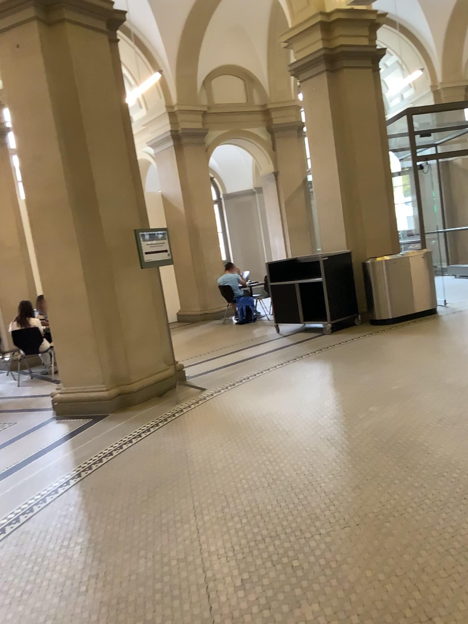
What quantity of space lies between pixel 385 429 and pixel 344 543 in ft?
4.72

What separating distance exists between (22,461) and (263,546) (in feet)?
8.25

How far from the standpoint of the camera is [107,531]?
9.61 ft

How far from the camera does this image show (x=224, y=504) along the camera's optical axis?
3021 millimetres

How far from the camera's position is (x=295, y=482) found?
3158 millimetres

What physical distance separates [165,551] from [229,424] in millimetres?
1830

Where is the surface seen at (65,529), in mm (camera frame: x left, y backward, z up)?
(988, -3043, -1278)

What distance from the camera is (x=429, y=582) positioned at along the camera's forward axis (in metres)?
2.12

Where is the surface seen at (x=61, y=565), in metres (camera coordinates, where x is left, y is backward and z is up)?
(0.89, -2.67, -1.31)

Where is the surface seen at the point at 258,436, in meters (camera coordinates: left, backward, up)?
(-0.18, -4.04, -0.98)

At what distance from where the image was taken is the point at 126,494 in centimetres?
335

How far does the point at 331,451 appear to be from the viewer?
139 inches

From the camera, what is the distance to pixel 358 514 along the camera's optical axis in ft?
8.81

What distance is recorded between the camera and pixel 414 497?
276 centimetres

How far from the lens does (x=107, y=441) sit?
4387 mm
